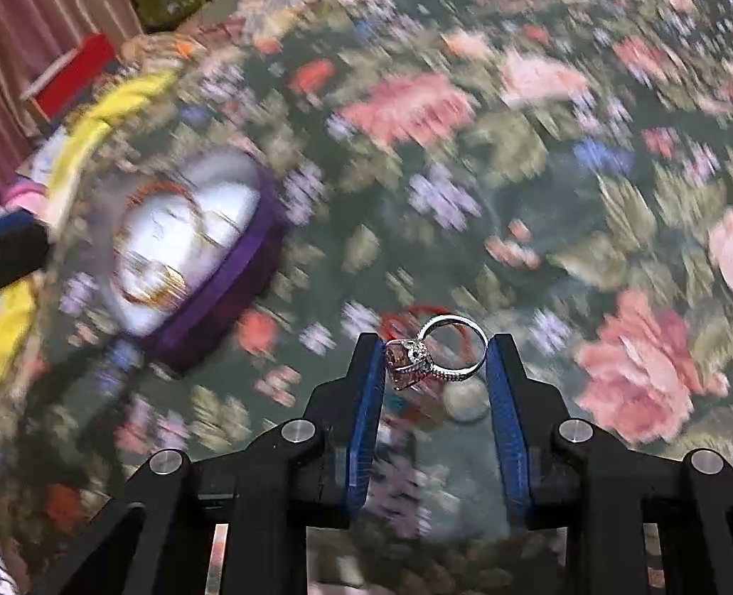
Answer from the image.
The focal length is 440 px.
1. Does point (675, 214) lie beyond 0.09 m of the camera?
Yes.
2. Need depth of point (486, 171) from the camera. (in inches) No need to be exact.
7 in.
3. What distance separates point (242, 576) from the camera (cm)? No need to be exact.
5 cm.
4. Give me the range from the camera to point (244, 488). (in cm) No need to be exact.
7 cm.
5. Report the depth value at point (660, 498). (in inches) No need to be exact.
2 in.
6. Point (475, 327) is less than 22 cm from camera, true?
Yes.
